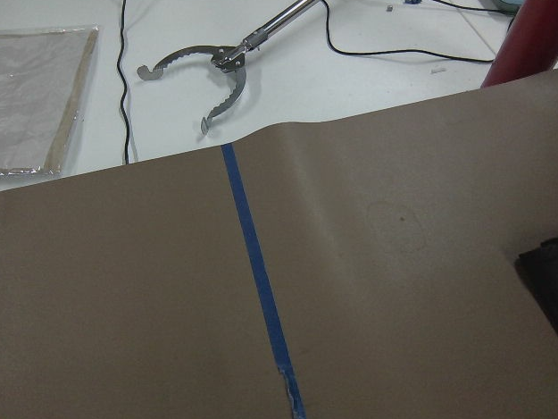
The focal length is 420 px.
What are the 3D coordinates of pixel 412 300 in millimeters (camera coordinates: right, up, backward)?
(96, -65, -298)

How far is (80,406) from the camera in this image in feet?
0.875

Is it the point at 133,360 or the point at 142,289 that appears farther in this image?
the point at 142,289

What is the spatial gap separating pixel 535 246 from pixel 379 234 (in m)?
0.118

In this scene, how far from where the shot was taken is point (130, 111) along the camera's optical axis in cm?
54.9

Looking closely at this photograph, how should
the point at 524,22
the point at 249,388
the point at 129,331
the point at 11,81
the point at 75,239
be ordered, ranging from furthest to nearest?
the point at 11,81 → the point at 524,22 → the point at 75,239 → the point at 129,331 → the point at 249,388

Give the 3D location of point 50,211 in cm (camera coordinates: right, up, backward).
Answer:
(-19.1, -0.1, -34.5)

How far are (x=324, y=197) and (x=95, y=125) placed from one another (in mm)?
350

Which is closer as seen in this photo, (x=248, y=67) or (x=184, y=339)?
(x=184, y=339)

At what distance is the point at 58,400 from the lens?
269 millimetres

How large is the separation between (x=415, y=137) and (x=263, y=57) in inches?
12.16

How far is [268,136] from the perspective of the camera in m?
0.379

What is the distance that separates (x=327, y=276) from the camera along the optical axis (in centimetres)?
30.9

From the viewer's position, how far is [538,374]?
10.61 inches

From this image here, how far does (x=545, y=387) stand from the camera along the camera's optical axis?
0.871 feet

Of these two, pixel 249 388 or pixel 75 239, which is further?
pixel 75 239

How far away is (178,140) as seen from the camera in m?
0.522

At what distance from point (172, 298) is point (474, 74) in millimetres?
512

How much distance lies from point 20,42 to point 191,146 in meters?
0.339

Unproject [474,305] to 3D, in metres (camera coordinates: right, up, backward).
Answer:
(0.139, -0.068, -0.295)

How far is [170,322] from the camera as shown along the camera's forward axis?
29.4 cm

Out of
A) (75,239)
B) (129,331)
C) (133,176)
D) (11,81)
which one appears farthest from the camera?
(11,81)

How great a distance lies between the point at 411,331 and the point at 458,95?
24.3 centimetres
